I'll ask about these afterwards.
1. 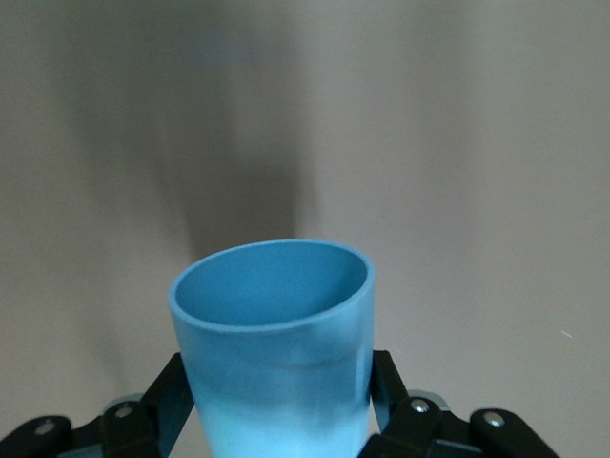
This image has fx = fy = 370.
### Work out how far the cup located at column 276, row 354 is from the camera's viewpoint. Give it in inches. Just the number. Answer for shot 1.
4.6

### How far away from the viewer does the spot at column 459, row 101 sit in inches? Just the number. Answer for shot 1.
9.4

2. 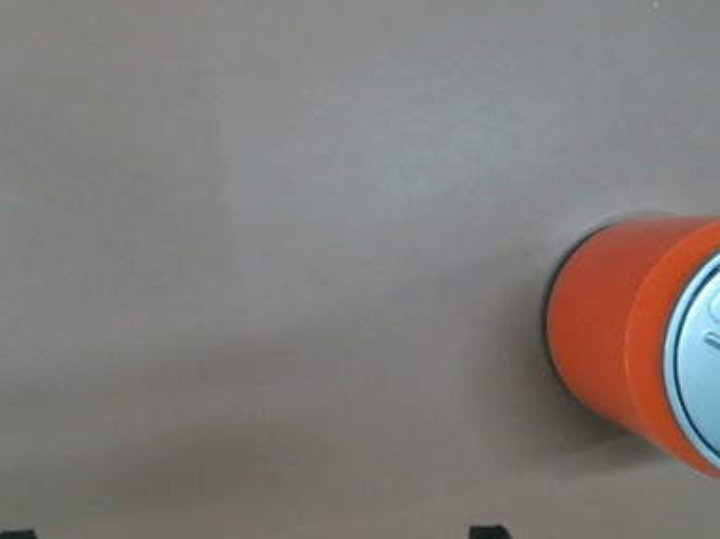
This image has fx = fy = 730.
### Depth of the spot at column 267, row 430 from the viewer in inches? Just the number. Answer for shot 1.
4.9

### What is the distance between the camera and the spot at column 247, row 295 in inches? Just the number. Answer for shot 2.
25.0

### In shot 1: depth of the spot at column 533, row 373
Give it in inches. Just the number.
10.7

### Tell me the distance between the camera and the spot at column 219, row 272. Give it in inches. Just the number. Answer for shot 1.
6.6

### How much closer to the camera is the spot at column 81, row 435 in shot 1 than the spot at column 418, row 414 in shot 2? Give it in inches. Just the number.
21.4

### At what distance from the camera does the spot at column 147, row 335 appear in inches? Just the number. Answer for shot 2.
24.8

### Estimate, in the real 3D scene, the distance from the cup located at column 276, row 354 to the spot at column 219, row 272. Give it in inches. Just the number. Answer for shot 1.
2.5

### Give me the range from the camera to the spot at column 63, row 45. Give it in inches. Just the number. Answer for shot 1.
8.5

